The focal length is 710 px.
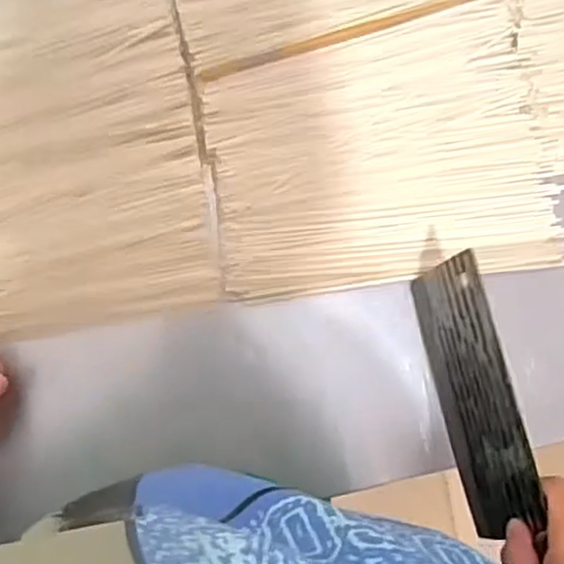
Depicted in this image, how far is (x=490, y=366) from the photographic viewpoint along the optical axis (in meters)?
0.47

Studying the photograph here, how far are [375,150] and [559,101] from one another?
5.82 inches

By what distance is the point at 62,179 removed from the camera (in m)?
0.52

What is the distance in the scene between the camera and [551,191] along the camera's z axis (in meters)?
0.56

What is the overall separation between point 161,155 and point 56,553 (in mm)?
360

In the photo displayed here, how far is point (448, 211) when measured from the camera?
0.55 m

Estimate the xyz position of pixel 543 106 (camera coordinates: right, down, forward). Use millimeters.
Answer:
(201, -135, 555)

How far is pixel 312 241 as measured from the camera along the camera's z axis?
540mm

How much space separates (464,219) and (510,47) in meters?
0.14

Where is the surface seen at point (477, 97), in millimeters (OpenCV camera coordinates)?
(151, -142, 554)

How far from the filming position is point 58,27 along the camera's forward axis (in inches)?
19.89

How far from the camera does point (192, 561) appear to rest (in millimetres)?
211

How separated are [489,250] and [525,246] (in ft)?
0.09

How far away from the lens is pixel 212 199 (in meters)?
0.53

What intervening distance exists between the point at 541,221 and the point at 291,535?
390mm

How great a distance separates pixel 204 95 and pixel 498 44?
0.23m

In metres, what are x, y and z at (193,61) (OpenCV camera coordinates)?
(-0.066, -0.163, 0.529)

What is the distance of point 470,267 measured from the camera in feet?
1.55
